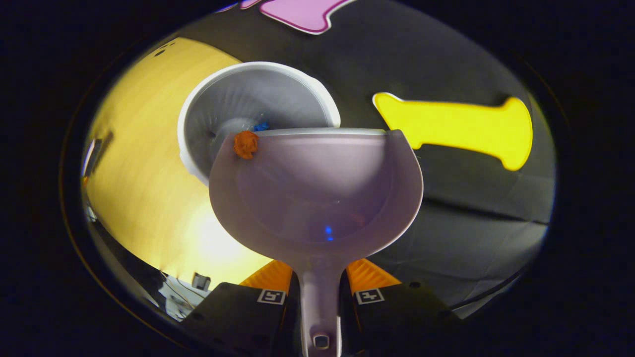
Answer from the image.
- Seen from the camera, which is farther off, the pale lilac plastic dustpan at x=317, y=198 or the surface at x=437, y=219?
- The surface at x=437, y=219 lies farther out.
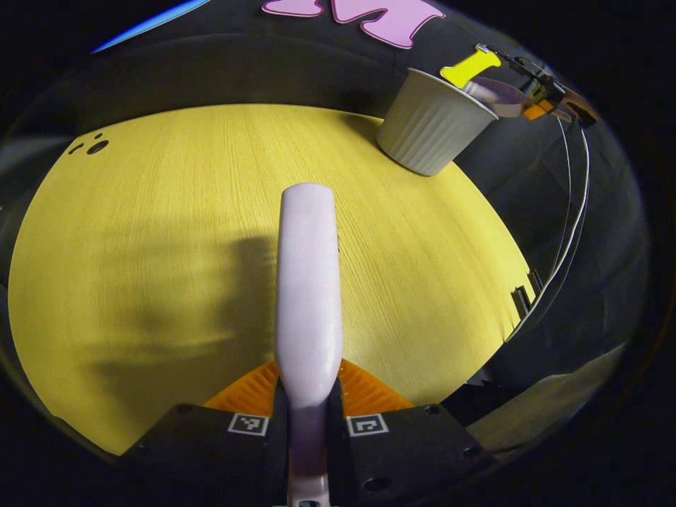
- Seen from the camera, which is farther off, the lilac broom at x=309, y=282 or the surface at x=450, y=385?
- The surface at x=450, y=385 lies farther out.
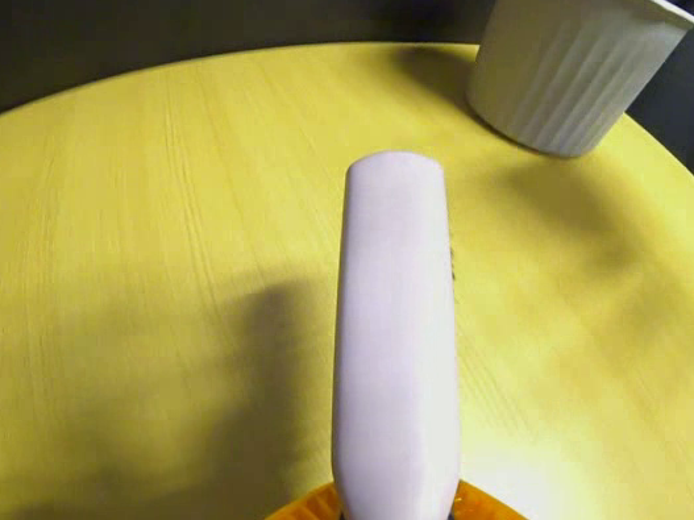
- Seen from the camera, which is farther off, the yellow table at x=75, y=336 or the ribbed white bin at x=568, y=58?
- The ribbed white bin lies farther out.
